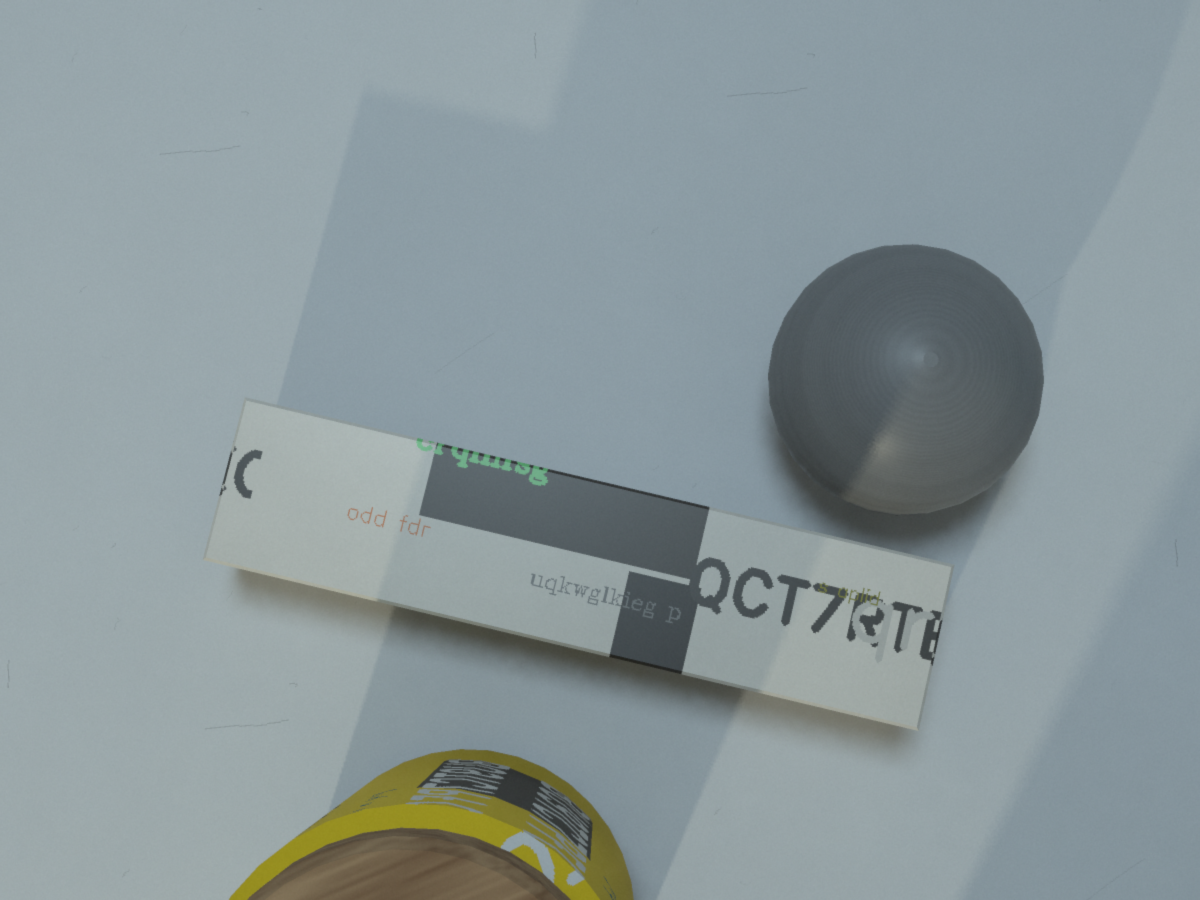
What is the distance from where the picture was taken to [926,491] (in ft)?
1.256

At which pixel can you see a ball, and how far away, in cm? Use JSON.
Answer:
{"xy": [906, 379], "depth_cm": 36.9}

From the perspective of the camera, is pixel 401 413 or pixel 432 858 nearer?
pixel 432 858

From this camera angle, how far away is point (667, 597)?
39.4cm

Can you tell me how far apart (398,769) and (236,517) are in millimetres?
73

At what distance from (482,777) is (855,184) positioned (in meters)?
0.191

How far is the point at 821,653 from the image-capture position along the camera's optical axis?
15.46 inches

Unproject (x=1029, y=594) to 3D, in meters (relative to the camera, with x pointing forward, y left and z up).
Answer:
(0.430, -0.113, -0.038)

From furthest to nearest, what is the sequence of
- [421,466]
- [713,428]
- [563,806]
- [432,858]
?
[713,428] → [421,466] → [563,806] → [432,858]

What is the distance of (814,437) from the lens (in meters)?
0.384

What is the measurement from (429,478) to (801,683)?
0.103 m

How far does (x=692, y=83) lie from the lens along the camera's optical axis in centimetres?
44.4

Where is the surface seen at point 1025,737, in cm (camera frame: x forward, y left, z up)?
(42.6, -11.1, -7.5)

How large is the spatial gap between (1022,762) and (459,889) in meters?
0.196

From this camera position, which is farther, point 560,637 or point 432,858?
point 560,637

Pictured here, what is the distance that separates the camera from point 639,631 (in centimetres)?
39.4

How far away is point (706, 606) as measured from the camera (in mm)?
394

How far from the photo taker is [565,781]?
1.375 feet
